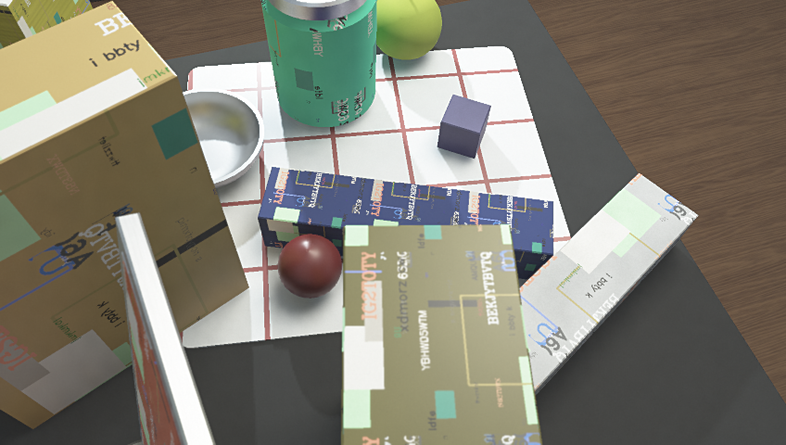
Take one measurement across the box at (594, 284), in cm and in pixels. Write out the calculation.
Actual size ≈ 5.0 cm
Edges: (558, 251), (618, 306)
Size in the image = √((618 - 558)² + (306 - 251)²) = 81 px
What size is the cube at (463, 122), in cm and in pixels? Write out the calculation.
Actual size ≈ 4.3 cm
Edges: (455, 152), (471, 99)
Size in the image = √((471 - 455)² + (152 - 99)²) = 55 px
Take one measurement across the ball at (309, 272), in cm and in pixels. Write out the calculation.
Actual size ≈ 4.1 cm
Edges: (309, 235), (309, 298)
Size in the image = 298 - 235 = 63 px
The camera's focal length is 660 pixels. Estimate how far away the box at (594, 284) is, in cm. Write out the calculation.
Distance = focal length × actual size / size in the image = 660 × 5.0 / 81 = 40.7 cm
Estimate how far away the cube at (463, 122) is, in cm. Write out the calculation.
Distance = focal length × actual size / size in the image = 660 × 4.3 / 55 = 51.6 cm
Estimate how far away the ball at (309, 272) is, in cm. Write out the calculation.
Distance = focal length × actual size / size in the image = 660 × 4.1 / 63 = 43.0 cm
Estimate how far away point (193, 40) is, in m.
1.657
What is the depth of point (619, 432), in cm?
41.1
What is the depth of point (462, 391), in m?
0.217
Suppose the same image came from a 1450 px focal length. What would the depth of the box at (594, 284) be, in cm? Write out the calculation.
Distance = focal length × actual size / size in the image = 1450 × 5.0 / 81 = 89.5 cm
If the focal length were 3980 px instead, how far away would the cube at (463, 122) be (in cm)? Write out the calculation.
Distance = focal length × actual size / size in the image = 3980 × 4.3 / 55 = 311.2 cm
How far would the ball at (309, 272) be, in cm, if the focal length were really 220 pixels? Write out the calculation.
Distance = focal length × actual size / size in the image = 220 × 4.1 / 63 = 14.3 cm
